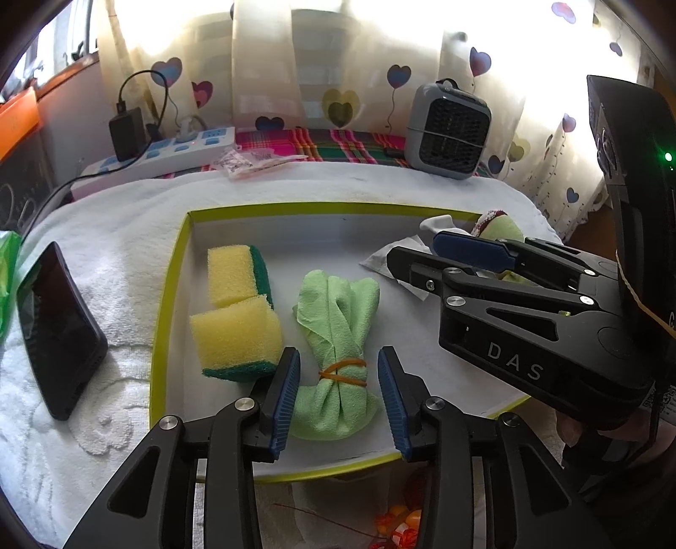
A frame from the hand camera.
> Tell me whether point <330, 98> is closer to the camera than point <239, 354>. True or false?
False.
> Now find how far point <189, 443> is from point <239, 354>. No need to be exact.
The actual distance between point <239, 354> and point <189, 443> is close to 4 cm.
> Of point <113, 303> and point <189, 443>, is the latter farther from the camera? True or false?
False.
> Range to point <418, 310>? No need to be exact.
Looking through the camera, point <418, 310> is about 16 cm away.
> Can you measure point <539, 197> to point <330, 98>? No need to be exact.
The real-world distance between point <539, 197> and point <330, 98> is approximately 75 cm.
> Check whether the distance from the camera to point <539, 197> exceeds 39 cm. True or false?
True.
> What's the distance from my viewpoint to point <194, 442>? No need to be exact.
From the look of it, point <194, 442> is 6 cm from the camera.
> Can you measure point <113, 303> to point <418, 310>? No need to be exact.
The real-world distance between point <113, 303> and point <418, 310> is approximately 21 cm.
